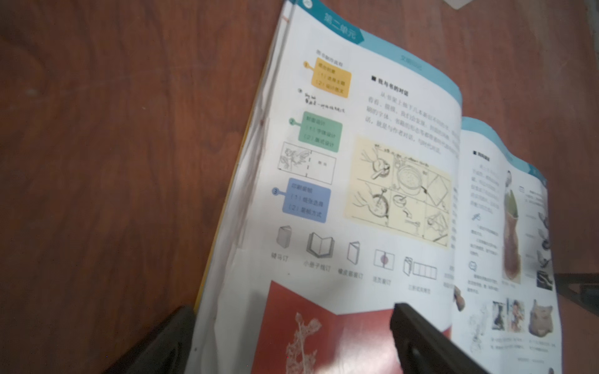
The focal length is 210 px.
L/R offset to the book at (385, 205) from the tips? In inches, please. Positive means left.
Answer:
-2.2
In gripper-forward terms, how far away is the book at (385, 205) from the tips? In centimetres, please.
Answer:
5.0
